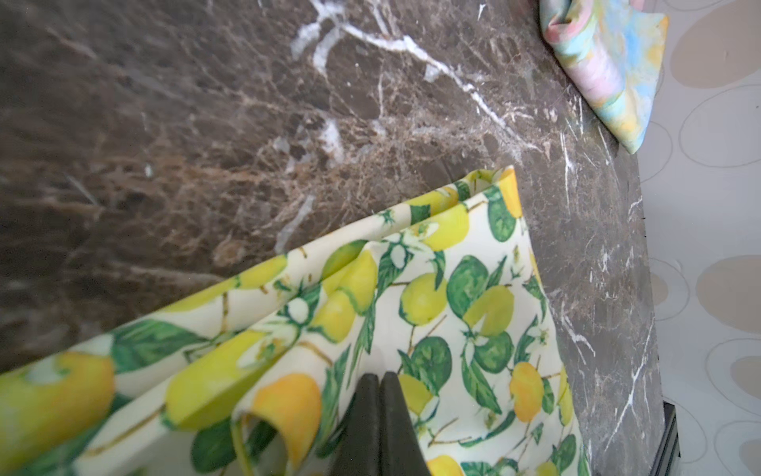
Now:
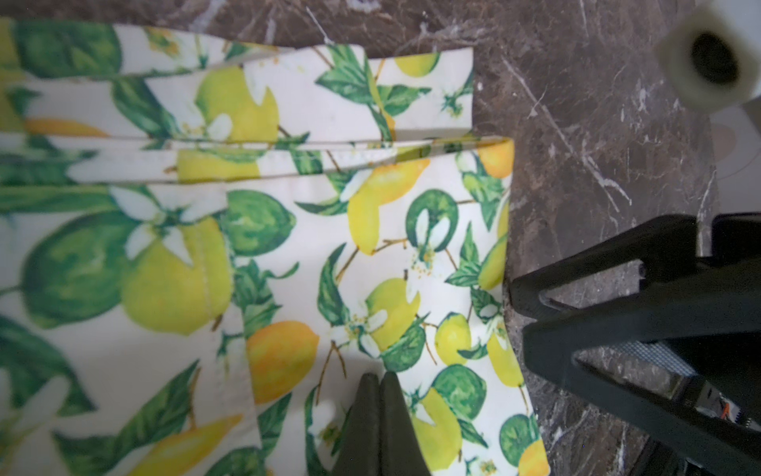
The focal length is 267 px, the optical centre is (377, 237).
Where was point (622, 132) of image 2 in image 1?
[590, 291]
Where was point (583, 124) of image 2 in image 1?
[563, 288]
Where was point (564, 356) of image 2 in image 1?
moved
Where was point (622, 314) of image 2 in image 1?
moved
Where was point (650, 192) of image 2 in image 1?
[609, 342]
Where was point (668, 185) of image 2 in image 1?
[621, 334]
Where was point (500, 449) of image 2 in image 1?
out of view
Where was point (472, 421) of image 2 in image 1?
out of view
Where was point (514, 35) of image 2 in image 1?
hidden
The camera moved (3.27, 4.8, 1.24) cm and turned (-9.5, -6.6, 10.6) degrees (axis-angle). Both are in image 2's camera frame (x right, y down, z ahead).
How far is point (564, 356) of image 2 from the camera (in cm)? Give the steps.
Same point in image 1: it moved, so can't triangulate
Estimated depth ≈ 8.8 cm
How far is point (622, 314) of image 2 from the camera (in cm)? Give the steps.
Same point in image 1: it moved, so can't triangulate
Estimated depth ≈ 7.9 cm
